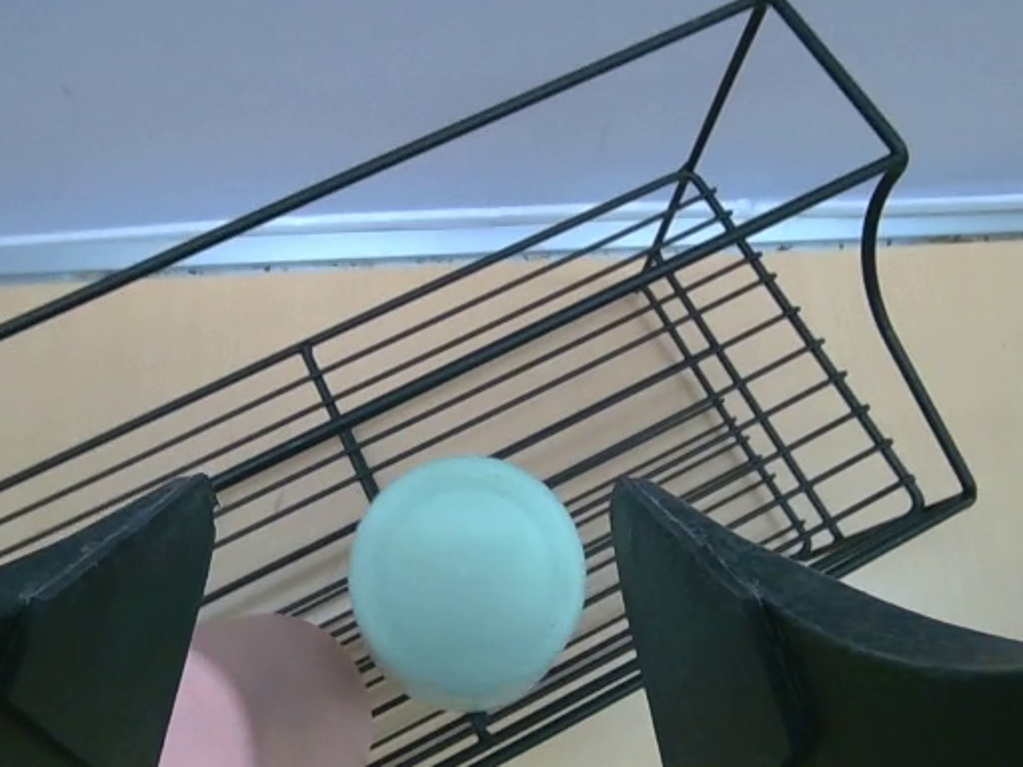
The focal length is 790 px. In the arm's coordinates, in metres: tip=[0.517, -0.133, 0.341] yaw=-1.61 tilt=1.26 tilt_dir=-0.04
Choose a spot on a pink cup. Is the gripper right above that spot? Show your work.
Pink cup: at (267, 735)
Going straight down, the gripper lands at: (424, 546)
Gap right in the picture ≈ -0.040 m
Gap up in the picture ≈ -0.045 m
Picture right, in the arm's axes = (cos(yaw), sin(yaw)) = (cos(-1.61), sin(-1.61)) = (-0.039, -0.999)
Picture up, in the arm's axes = (-sin(yaw), cos(yaw)) = (0.999, -0.039)
Move = gap right × picture right + gap up × picture up = -0.040 × (-0.039, -0.999) + (-0.045) × (0.999, -0.039) = (-0.043, 0.042) m
Goal = tip + move = (0.517, -0.133) + (-0.043, 0.042) = (0.474, -0.091) m
Length of the move = √((-0.043)² + 0.042²) = 0.060 m
Lined up (within 0.02 m)? 0.060 ≥ 0.02, so no
